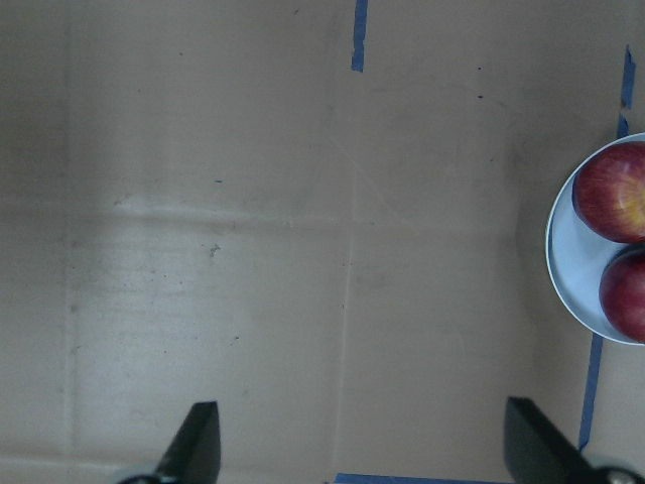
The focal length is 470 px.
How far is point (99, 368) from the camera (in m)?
0.424
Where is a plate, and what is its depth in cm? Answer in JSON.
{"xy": [578, 254], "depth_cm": 40.2}
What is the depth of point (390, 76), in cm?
39.5
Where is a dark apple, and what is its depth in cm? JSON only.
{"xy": [610, 182], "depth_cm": 34.1}
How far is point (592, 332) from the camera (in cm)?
41.9
